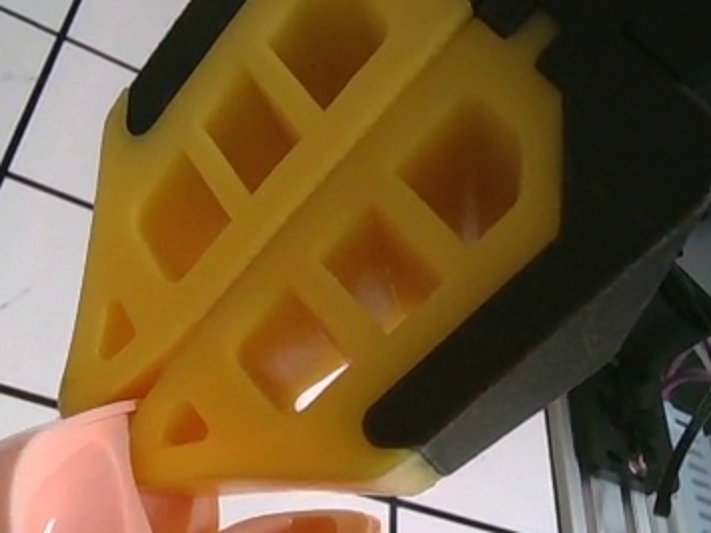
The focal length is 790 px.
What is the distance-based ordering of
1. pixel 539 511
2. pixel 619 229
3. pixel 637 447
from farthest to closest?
pixel 637 447 > pixel 539 511 > pixel 619 229

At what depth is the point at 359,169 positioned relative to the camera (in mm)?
76

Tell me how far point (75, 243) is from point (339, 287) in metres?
0.292

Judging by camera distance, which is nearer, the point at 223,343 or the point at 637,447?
the point at 223,343

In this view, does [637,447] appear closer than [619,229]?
No

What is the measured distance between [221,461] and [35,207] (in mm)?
293

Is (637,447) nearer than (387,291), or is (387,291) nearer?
(387,291)

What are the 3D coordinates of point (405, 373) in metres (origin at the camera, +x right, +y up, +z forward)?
(0.005, -0.010, 0.071)

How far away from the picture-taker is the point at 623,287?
6.6 cm

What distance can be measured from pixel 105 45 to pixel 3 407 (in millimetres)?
215

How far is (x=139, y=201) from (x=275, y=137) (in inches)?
0.64

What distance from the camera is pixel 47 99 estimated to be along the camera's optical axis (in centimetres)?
38.0

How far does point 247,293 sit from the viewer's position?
3.16 inches

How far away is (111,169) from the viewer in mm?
88

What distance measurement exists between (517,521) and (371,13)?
348 mm

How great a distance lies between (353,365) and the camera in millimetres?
74

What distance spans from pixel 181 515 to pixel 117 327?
0.022 meters

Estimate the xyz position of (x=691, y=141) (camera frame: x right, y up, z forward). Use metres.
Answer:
(0.026, 0.010, 0.062)

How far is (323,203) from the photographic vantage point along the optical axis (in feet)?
0.253

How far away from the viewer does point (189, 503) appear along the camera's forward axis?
0.283 ft

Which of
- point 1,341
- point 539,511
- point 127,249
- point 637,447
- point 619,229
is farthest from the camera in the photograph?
point 637,447

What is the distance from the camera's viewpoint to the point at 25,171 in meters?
0.350

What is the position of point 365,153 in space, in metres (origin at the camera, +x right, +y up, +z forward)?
(0.001, 0.010, 0.076)
